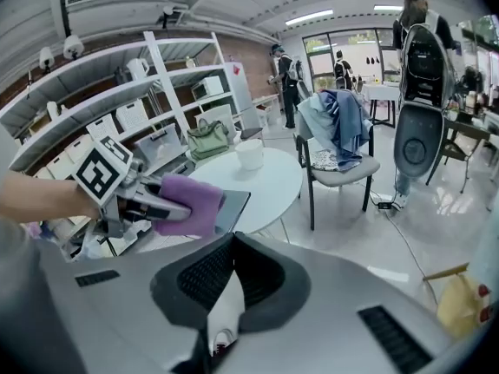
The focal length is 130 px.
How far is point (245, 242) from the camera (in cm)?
9.0
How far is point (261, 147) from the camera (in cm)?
45.4
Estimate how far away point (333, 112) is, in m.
0.659
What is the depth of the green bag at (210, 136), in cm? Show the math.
True span ≈ 47.6 cm
Opposite edges: (188, 144), (228, 130)
Span in the image = √((228 - 188)² + (144 - 130)²) = 42 px
Depth = focal length × true span / span in the image = 130 × 47.6 / 42 = 147.3 cm
